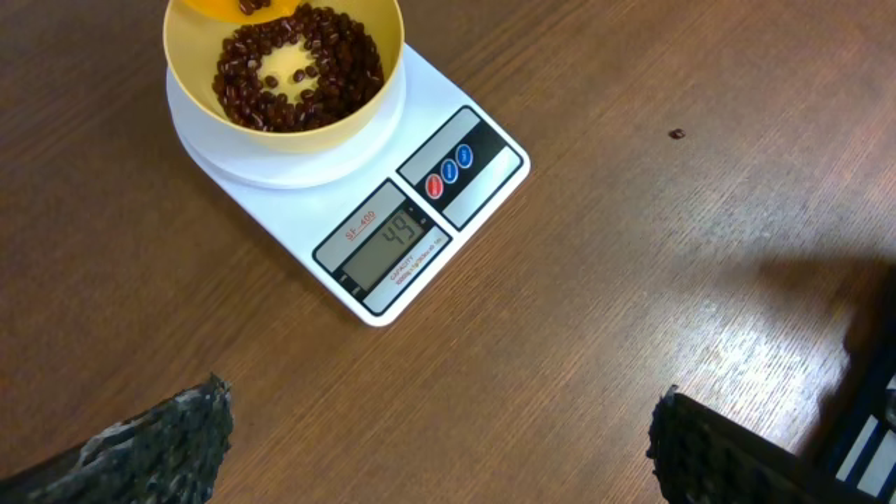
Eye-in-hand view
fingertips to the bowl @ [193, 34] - 9.8 in
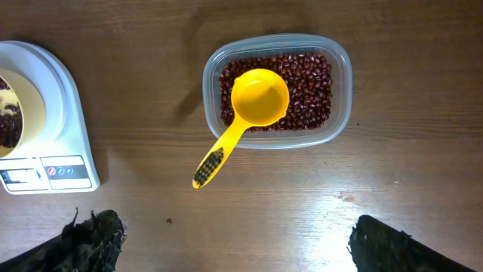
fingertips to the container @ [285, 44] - 8.4 in
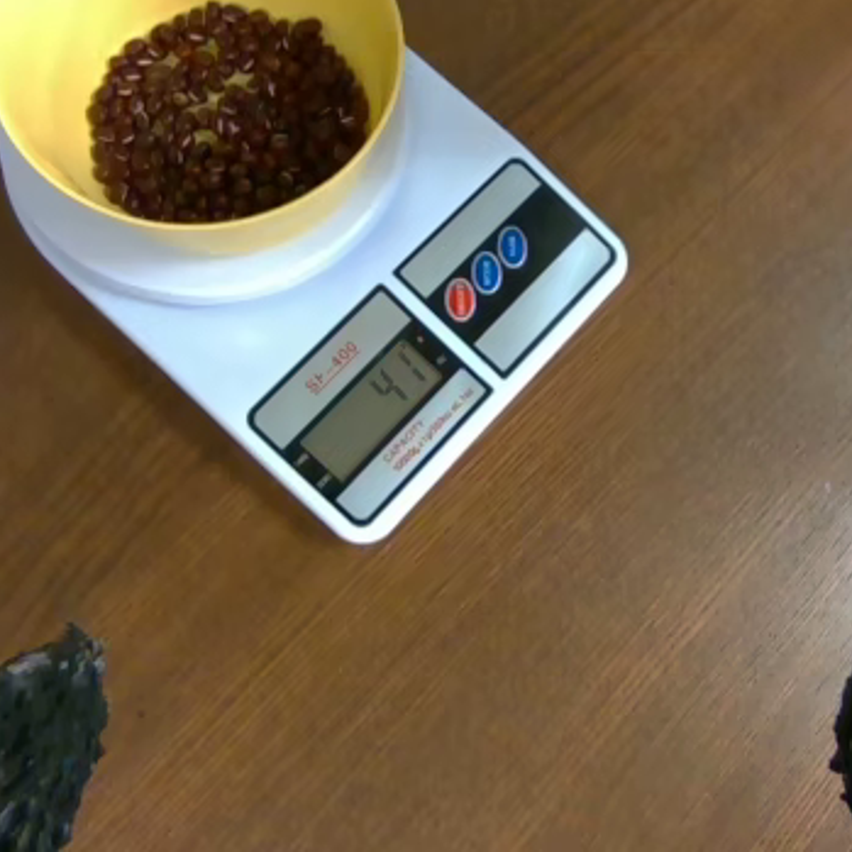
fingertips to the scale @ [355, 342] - 7.8 in
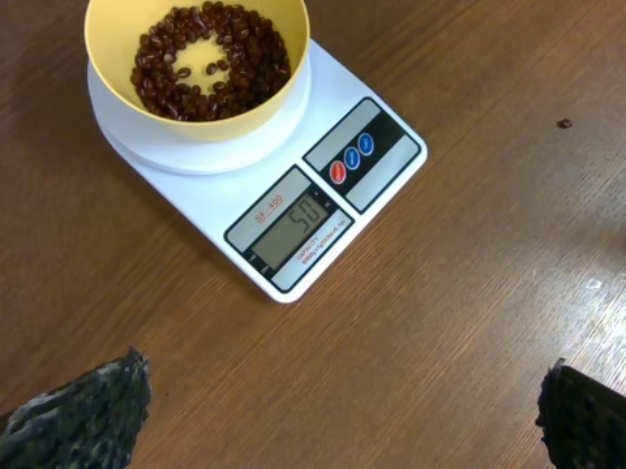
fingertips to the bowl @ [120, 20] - 9.9 in
